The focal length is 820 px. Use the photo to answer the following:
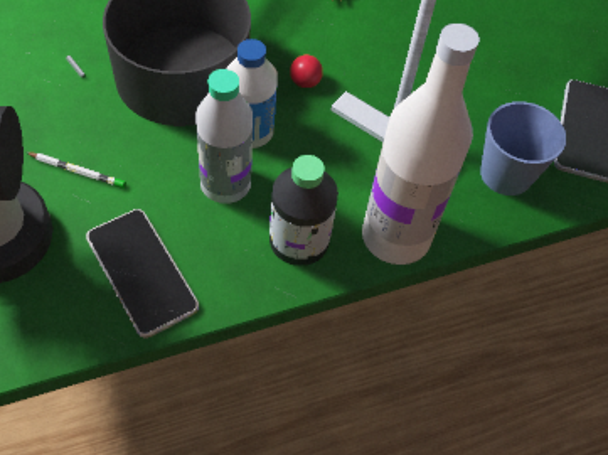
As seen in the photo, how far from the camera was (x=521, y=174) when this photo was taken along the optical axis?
0.892 metres

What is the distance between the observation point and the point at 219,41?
103.2 centimetres

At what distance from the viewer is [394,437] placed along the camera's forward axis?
1.444m

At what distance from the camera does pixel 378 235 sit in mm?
856

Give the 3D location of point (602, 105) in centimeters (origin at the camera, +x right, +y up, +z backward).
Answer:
(36.1, 14.9, -101.2)

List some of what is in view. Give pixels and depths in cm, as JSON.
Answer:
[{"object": "phone", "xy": [590, 130], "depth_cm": 98.9}, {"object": "ball", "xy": [305, 71], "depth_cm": 97.4}, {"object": "bottle", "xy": [421, 155], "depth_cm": 72.4}]

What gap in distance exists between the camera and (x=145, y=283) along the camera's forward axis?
84.1 centimetres

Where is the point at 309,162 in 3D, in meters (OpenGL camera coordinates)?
(0.004, 0.062, -0.781)

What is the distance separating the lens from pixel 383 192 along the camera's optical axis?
80.0cm

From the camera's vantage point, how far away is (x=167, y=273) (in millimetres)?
849

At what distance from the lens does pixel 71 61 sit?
99.6 cm
